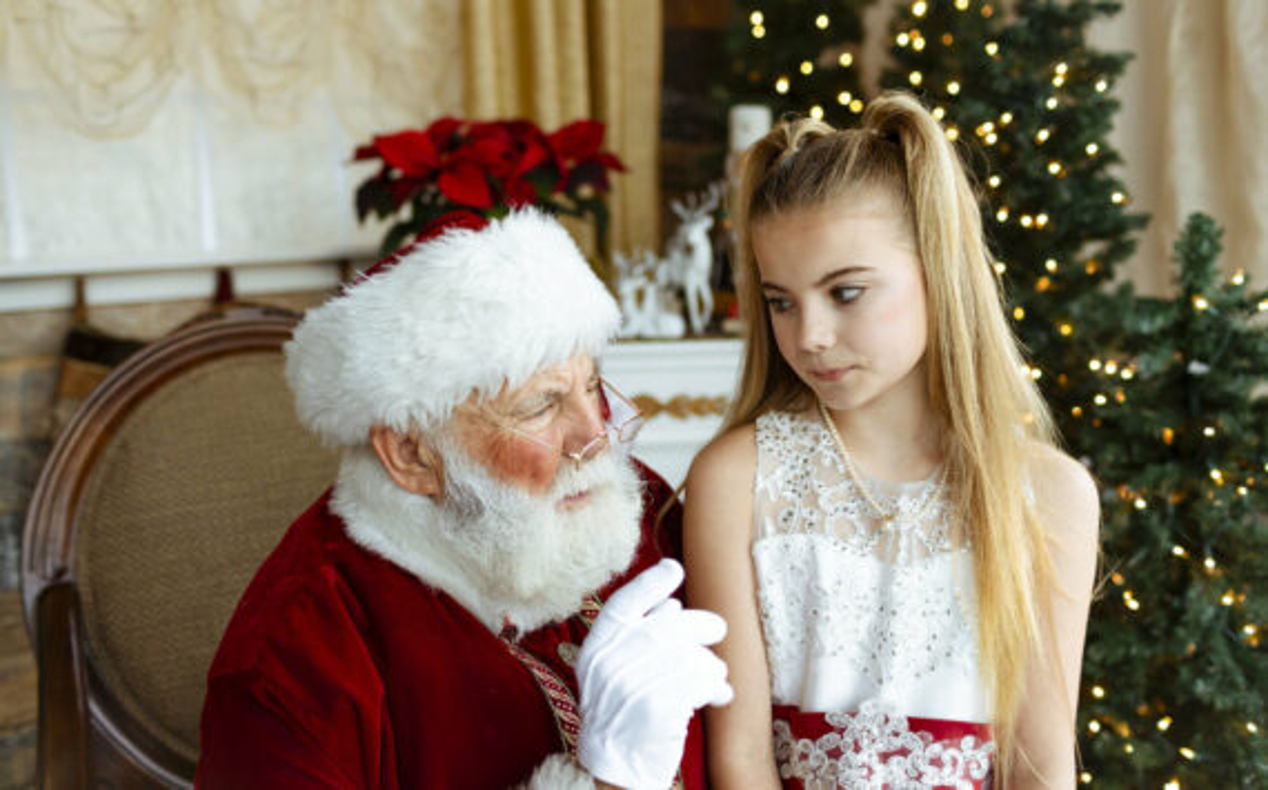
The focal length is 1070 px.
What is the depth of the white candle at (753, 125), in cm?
282.0
